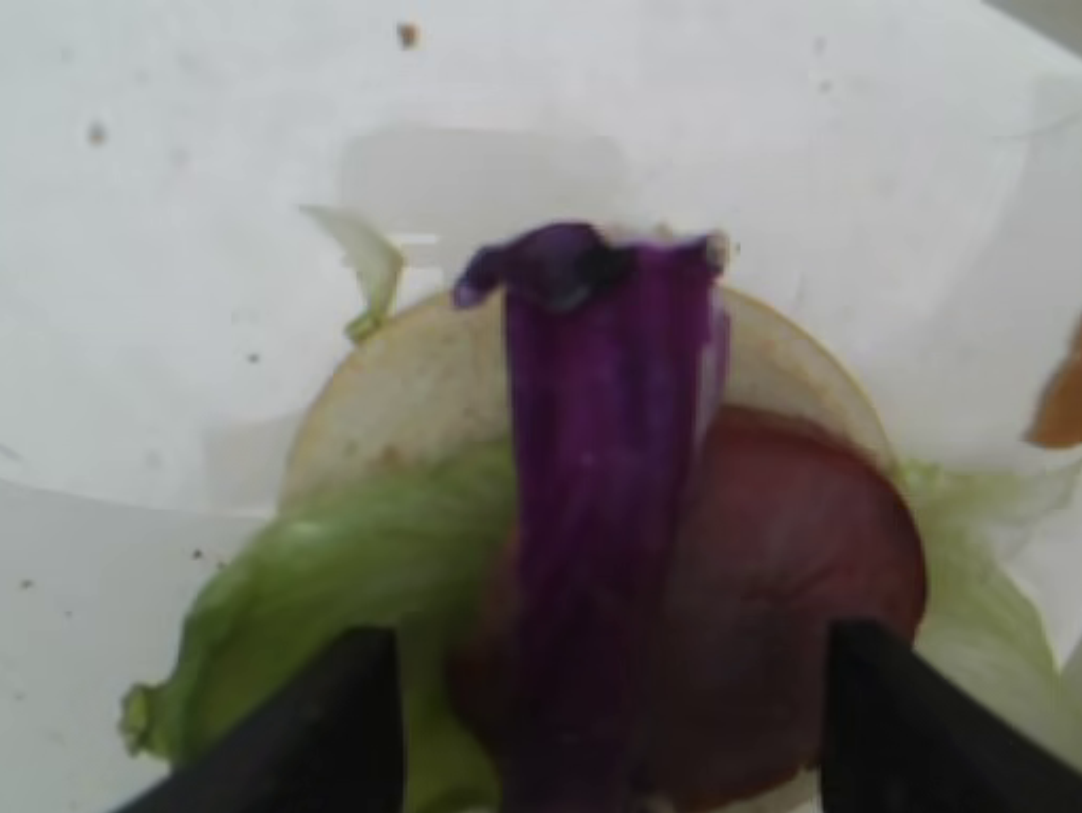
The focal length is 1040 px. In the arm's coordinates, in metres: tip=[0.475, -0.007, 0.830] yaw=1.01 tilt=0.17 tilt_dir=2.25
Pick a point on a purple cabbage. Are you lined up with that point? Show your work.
Purple cabbage: at (616, 327)
Where the gripper would land: (616, 700)
Gap right in the picture ≈ -0.001 m
Gap up in the picture ≈ 0.044 m
Picture right, in the arm's axes = (cos(yaw), sin(yaw)) = (cos(1.01), sin(1.01)) = (0.532, 0.847)
Picture up, in the arm's axes = (-sin(yaw), cos(yaw)) = (-0.847, 0.532)
Move = gap right × picture right + gap up × picture up = -0.001 × (0.532, 0.847) + 0.044 × (-0.847, 0.532) = (-0.038, 0.023) m
Goal = tip + move = (0.475, -0.007) + (-0.038, 0.023) = (0.437, 0.016) m
Length of the move = √((-0.038)² + 0.023²) = 0.044 m
Lined up (within 0.02 m)? 0.044 ≥ 0.02, so no
